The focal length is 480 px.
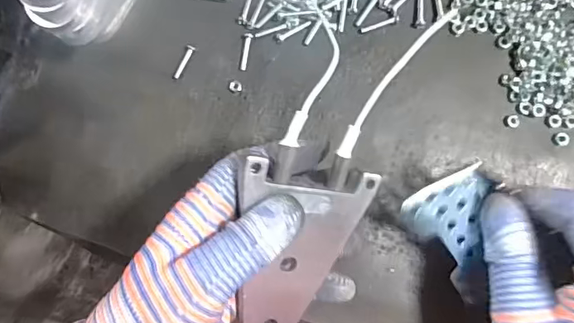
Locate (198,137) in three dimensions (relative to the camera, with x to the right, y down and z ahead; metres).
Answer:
(-0.056, -0.014, 0.294)

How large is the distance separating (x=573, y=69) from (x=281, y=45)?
0.550ft

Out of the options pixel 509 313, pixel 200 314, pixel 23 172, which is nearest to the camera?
pixel 200 314

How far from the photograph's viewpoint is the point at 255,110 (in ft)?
0.981

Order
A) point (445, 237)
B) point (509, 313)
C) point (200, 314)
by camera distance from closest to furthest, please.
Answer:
point (200, 314), point (509, 313), point (445, 237)

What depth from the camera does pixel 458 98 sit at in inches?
11.64

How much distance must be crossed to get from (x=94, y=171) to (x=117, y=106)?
44mm

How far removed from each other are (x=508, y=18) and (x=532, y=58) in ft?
0.089

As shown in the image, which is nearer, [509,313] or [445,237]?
[509,313]

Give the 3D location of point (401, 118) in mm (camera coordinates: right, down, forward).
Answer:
(66, -25, 293)

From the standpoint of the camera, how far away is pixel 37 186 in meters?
0.288

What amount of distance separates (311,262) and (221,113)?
0.364 ft

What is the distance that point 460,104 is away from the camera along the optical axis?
29.5 centimetres

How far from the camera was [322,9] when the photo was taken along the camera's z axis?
11.66 inches

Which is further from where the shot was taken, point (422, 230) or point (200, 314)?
point (422, 230)

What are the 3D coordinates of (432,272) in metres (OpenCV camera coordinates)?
(0.083, 0.065, 0.288)

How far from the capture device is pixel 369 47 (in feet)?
0.987

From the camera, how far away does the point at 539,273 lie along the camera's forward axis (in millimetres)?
238

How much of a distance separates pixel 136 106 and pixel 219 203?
0.114 metres

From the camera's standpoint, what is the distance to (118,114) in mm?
294

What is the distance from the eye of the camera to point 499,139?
0.294 meters

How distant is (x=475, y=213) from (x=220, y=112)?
0.155 meters

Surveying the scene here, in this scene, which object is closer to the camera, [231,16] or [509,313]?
[509,313]
